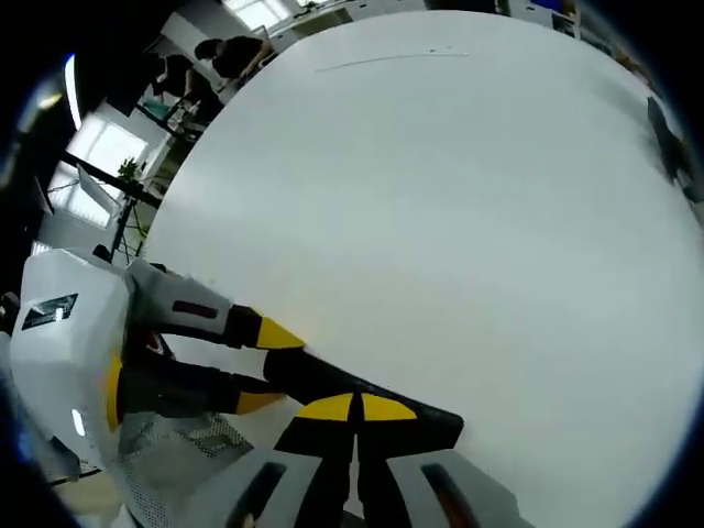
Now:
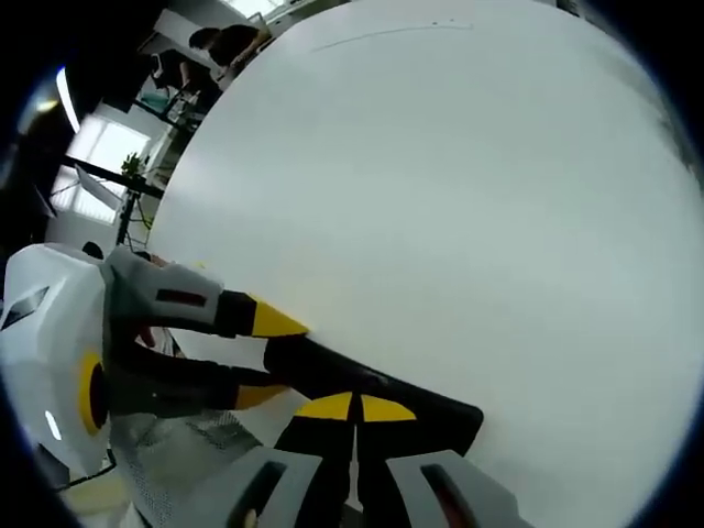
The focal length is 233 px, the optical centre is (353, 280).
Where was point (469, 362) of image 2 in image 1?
[452, 372]
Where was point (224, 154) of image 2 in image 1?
[226, 168]
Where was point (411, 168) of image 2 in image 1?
[404, 196]
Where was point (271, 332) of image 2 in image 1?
[273, 345]
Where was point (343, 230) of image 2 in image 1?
[340, 251]
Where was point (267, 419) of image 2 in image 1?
[261, 427]
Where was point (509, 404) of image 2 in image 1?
[490, 410]
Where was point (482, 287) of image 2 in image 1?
[464, 305]
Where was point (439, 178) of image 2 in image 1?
[429, 206]
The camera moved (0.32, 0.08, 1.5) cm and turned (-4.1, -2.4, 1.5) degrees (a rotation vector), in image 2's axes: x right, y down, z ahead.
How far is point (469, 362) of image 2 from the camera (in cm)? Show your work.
In image 1: (452, 372)
Lens distortion: too large to triangulate
Depth by eye ≈ 11.3 cm
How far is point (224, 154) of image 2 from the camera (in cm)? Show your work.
In image 1: (226, 168)
Lens distortion: too large to triangulate
Depth by eye ≈ 29.5 cm
